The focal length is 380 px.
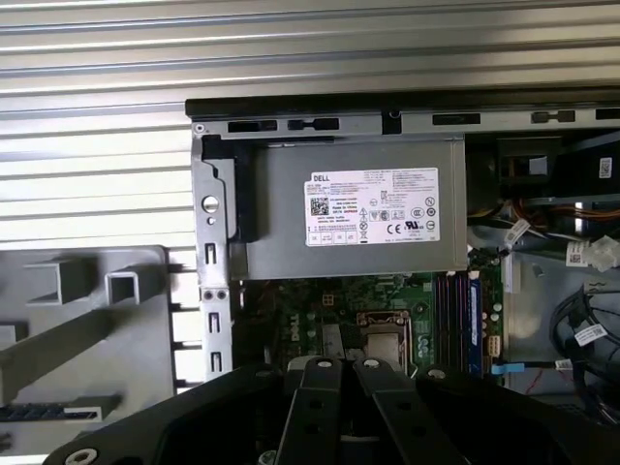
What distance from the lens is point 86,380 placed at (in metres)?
0.379

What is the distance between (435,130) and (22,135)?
0.389 m

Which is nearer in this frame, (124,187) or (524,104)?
(524,104)

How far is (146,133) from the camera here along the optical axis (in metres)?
0.371

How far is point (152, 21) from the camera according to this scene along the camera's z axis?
1.189 feet

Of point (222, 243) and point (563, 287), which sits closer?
point (222, 243)

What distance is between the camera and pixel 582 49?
36.0 centimetres

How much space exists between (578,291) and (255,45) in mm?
399

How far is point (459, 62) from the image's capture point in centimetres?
36.2

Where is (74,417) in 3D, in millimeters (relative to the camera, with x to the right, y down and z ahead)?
(-225, 171, 359)

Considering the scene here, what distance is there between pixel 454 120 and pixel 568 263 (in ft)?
0.485

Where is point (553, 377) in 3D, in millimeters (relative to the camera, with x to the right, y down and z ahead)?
(252, 146, 392)

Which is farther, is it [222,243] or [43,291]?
[43,291]

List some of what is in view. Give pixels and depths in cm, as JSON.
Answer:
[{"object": "paper label", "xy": [373, 205], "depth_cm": 22.3}, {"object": "power supply", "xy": [282, 214], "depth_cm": 22.3}, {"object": "table", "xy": [292, 49], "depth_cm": 36.3}]

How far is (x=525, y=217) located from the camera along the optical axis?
13.37 inches

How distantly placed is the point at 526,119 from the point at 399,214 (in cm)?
8.7

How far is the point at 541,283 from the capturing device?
15.17 inches

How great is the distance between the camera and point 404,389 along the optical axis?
0.101 m
